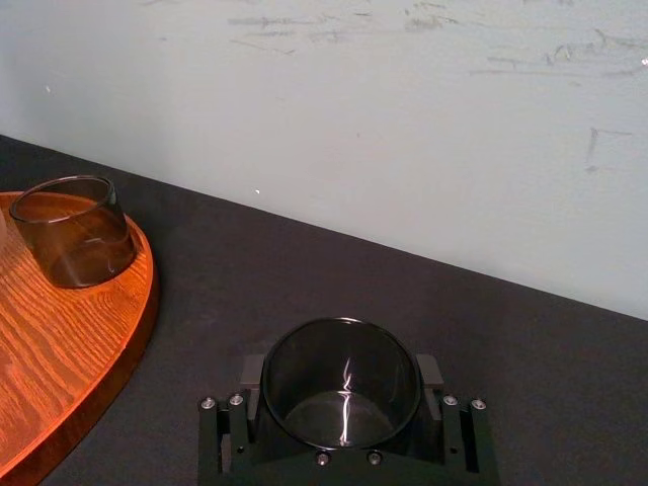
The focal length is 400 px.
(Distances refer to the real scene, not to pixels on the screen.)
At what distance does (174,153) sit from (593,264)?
0.400 meters

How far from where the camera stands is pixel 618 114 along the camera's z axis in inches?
9.17

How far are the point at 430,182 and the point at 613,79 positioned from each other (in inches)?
4.98

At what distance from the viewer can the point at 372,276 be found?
12.44 inches

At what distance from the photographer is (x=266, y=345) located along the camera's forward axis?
0.258 m

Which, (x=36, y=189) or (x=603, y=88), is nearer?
(x=603, y=88)

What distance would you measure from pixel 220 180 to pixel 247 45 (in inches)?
5.61

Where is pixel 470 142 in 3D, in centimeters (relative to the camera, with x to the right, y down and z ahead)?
(10.1, -7.6, 28.0)

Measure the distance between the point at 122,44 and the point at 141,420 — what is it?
0.351m

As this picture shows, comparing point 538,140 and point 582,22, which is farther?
point 538,140

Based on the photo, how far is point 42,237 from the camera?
27.1 centimetres

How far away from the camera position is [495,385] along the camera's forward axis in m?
0.233

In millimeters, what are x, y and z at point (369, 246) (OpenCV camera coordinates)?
(37, -2, 351)

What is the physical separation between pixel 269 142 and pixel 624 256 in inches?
11.43

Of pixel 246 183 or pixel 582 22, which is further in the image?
pixel 246 183

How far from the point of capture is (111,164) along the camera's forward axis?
492mm

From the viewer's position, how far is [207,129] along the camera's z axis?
389mm

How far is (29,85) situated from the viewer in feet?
1.601

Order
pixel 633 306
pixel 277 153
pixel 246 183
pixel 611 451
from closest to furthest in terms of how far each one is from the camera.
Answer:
pixel 611 451, pixel 633 306, pixel 277 153, pixel 246 183

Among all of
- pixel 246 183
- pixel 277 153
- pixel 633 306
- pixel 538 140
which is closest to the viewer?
pixel 538 140

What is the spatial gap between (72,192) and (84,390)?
171mm

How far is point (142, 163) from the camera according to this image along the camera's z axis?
1.518 feet

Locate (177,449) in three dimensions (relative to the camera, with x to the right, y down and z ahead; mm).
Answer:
(-76, 102, 202)
